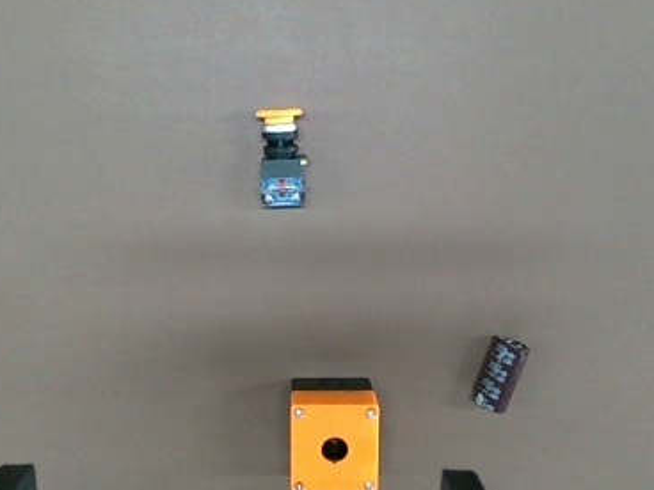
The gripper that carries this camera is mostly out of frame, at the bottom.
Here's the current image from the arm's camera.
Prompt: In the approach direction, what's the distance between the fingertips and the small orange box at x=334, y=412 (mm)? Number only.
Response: 379

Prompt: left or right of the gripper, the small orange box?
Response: right

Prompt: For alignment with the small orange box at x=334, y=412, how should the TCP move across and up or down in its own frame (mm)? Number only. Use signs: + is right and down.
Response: [50, 127]

